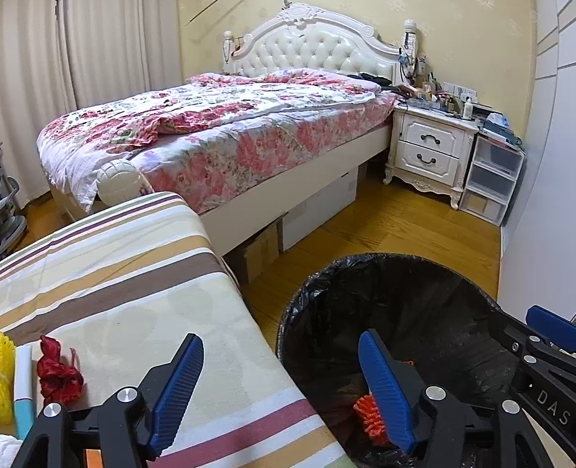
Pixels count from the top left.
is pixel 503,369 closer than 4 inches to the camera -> no
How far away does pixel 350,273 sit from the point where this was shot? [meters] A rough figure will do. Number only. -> 0.33
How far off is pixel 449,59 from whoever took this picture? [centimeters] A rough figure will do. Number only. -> 144
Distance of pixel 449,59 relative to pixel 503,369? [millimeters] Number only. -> 2064
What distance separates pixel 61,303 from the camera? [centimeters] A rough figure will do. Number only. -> 18
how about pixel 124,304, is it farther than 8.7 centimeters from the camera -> yes
